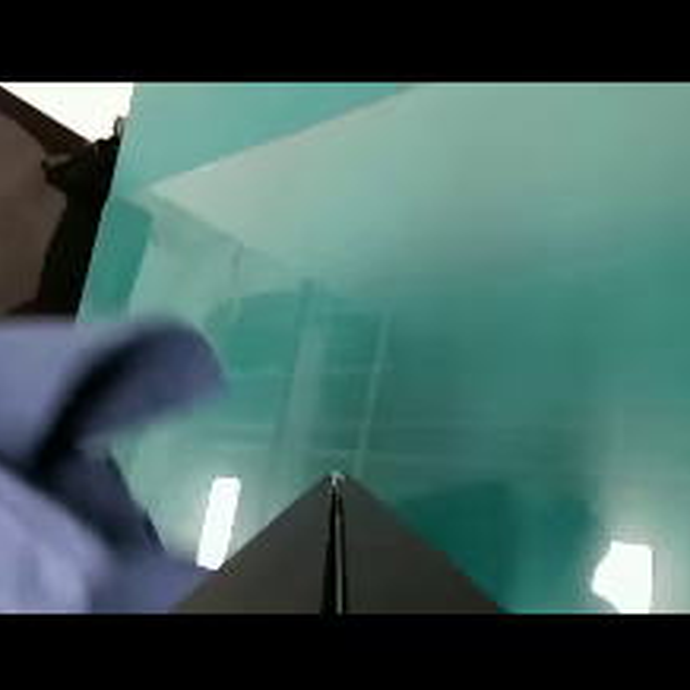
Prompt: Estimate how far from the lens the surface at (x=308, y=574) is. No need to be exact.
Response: roughly 116 mm

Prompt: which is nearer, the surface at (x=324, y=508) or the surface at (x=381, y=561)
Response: the surface at (x=381, y=561)

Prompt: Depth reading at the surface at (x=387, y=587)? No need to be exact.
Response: roughly 110 mm

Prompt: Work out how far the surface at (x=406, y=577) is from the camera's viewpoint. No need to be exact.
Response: roughly 112 mm

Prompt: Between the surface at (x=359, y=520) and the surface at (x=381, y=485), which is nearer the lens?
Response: the surface at (x=359, y=520)

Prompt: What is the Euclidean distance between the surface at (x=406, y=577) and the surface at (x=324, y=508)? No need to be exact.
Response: roughly 35 mm

